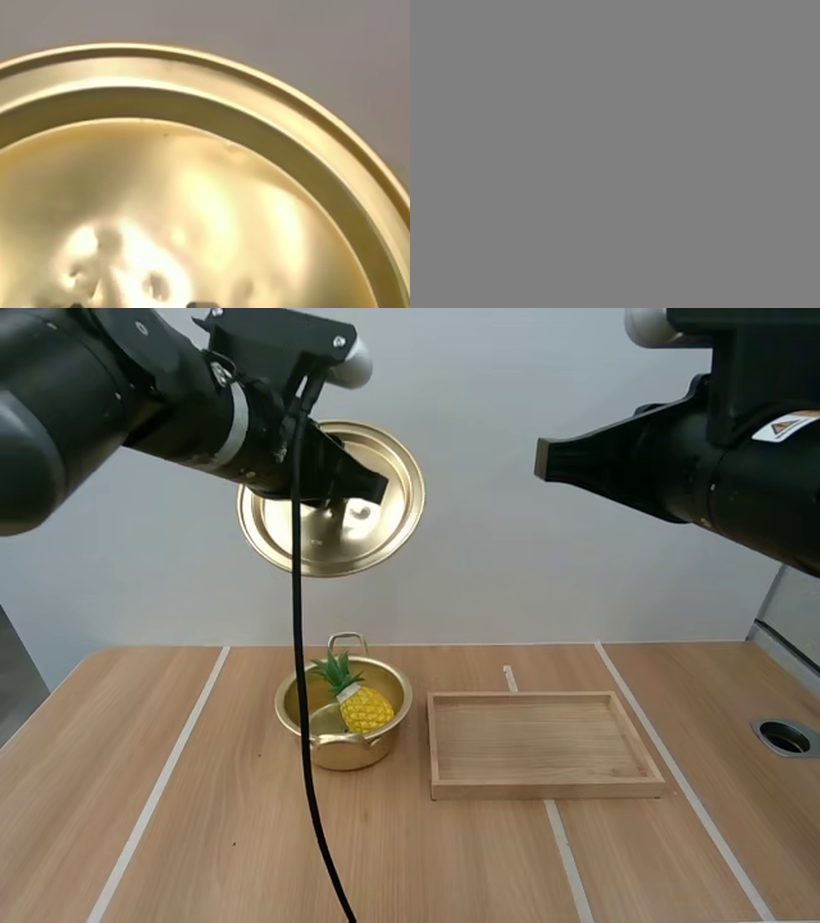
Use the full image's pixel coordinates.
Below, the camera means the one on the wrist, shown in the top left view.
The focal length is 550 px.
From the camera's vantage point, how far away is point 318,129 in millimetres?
154

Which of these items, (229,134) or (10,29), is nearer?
(229,134)

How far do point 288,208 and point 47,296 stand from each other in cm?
6.8

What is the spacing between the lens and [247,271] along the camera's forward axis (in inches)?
5.75

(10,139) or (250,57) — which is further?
(250,57)

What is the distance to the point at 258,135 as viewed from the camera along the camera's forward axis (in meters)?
0.15

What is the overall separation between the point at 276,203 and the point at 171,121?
0.04 m

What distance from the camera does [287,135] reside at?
152mm

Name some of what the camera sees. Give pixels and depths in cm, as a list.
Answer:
- round golden metal lid [158,190]: 15.1 cm

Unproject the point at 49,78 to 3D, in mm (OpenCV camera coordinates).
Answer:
(-43, -20, 152)

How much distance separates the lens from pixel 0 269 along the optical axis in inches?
5.57

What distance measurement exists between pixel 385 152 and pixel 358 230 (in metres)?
0.40

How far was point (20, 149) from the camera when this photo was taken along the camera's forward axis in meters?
0.15

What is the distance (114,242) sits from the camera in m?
0.15

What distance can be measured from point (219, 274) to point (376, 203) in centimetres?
4.6

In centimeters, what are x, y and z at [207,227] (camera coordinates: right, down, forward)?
(0.1, 2.0, 14.9)

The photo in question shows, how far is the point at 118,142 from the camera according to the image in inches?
6.08

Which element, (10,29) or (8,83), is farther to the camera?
(10,29)
